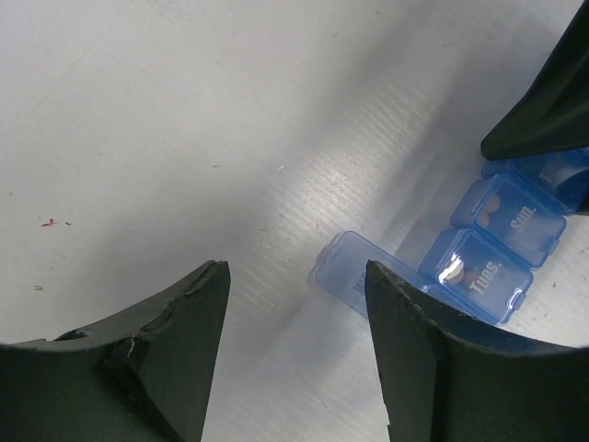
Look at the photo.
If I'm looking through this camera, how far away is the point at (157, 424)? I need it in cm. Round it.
8
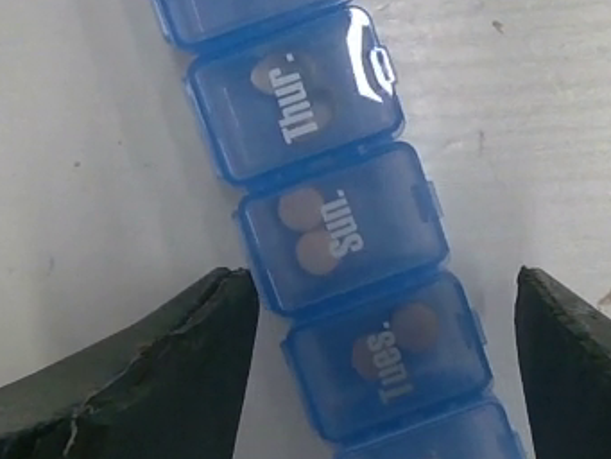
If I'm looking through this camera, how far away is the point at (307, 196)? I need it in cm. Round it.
14
